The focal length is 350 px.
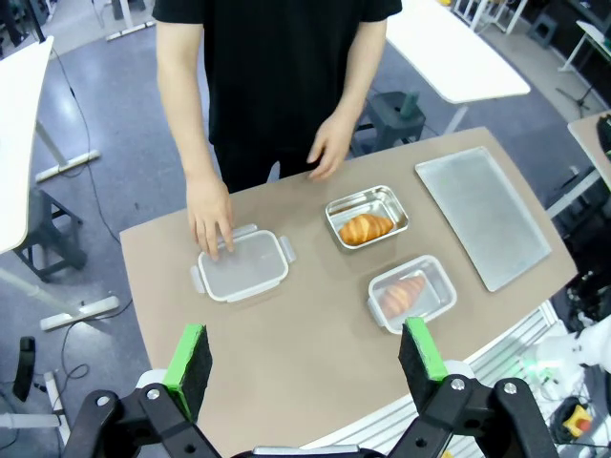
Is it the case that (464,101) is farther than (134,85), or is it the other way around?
(134,85)

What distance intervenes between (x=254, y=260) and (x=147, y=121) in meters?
1.789

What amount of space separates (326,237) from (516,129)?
8.432 feet

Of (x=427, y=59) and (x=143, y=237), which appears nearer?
(x=143, y=237)

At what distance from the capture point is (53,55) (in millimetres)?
2372

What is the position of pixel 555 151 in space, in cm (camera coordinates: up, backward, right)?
(73.6, -245.3, 221.9)

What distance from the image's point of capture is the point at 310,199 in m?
0.862

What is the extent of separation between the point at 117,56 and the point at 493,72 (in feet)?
9.103

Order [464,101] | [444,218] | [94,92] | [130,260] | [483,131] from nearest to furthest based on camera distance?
[130,260], [444,218], [483,131], [464,101], [94,92]

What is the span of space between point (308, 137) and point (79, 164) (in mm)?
1756

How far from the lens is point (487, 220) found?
0.894 metres

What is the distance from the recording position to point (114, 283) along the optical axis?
159.7 cm

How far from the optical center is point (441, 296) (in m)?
0.762

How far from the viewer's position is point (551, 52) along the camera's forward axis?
3467 millimetres

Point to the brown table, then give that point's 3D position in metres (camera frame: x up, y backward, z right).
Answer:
(315, 333), at (-0.212, -0.719, 0.022)

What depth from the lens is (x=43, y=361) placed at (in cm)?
136.1

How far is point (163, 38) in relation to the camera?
53.5 centimetres

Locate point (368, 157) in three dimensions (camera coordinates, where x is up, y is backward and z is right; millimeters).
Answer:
(213, -944, 176)
